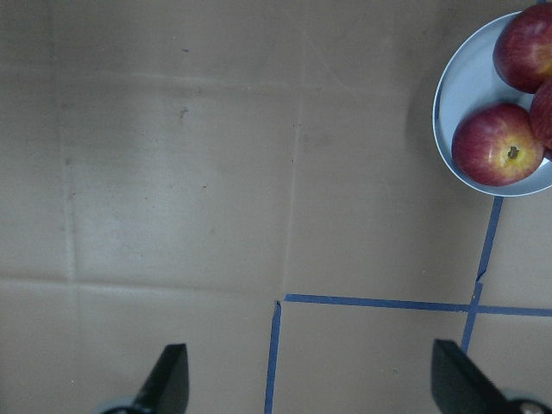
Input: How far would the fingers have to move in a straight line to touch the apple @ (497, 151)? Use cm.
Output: 29.7 cm
